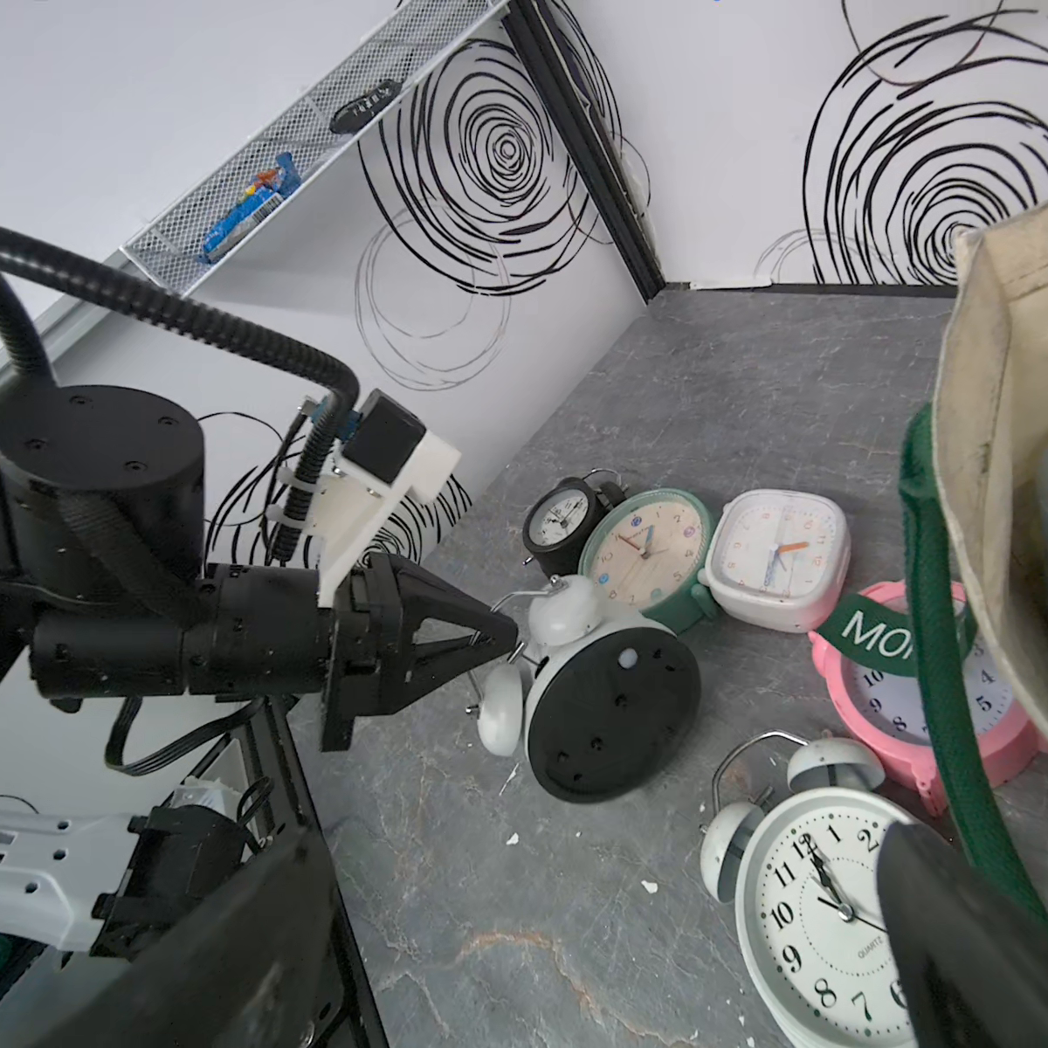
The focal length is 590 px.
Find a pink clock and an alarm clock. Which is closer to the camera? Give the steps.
Pink clock: pixel (879, 700), depth ≈ 33.4 cm
Alarm clock: pixel (781, 548), depth ≈ 42.0 cm
Comparison: 33.4 < 42.0
Closer to the camera: pink clock
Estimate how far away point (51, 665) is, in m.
0.229
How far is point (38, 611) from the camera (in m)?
0.228
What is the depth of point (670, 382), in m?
0.679
